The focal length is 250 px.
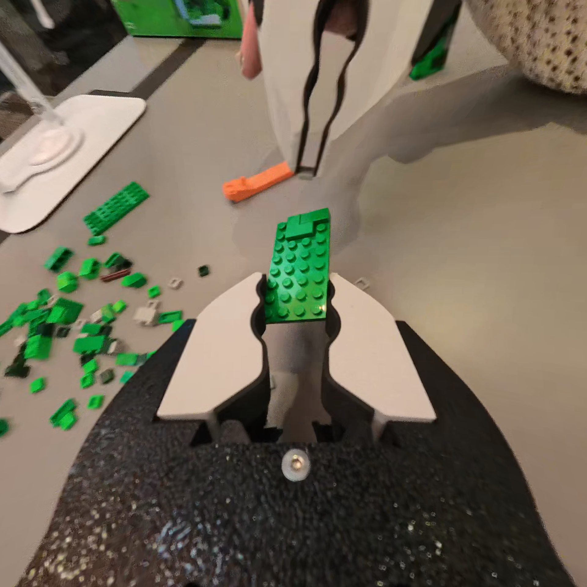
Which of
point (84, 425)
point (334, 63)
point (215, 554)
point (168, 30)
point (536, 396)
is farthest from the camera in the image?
point (168, 30)

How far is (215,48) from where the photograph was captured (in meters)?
0.359

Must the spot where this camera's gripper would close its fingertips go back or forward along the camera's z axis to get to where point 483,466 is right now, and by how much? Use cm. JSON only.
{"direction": "back", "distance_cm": 9.1}

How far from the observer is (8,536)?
0.143 meters

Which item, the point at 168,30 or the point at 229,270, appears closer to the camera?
the point at 229,270

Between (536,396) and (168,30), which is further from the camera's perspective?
(168,30)

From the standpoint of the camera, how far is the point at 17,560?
0.449 ft

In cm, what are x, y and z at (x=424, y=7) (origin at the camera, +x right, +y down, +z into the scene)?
(4.9, -10.7, 9.2)

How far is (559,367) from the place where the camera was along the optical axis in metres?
0.129

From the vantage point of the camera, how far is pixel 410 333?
0.088 meters

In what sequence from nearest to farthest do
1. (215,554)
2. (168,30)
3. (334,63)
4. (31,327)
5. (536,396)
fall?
(215,554)
(536,396)
(31,327)
(334,63)
(168,30)

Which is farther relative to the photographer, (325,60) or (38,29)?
(38,29)

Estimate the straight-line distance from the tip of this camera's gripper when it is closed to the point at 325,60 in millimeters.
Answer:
307

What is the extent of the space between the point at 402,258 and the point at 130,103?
40.5 centimetres

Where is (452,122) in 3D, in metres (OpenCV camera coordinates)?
(0.138, -0.149, 0.214)

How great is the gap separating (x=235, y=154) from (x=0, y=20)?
3.361m

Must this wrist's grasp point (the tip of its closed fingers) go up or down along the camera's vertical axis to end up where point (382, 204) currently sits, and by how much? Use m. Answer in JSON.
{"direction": "up", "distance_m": 0.060}

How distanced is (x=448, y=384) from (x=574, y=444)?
10.9 centimetres

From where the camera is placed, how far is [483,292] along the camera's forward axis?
5.98 inches

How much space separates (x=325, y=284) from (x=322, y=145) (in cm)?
6.5

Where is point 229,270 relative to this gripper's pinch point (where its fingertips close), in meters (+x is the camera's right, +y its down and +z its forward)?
(-0.051, -0.009, 0.050)

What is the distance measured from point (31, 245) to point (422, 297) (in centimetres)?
36.4

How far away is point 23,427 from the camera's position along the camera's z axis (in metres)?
0.169

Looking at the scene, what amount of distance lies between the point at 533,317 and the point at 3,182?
1.746ft

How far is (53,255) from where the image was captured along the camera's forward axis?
0.225 metres

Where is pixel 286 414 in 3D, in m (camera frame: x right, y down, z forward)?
(-0.004, 0.070, 0.144)

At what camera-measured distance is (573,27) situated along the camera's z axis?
0.528 ft
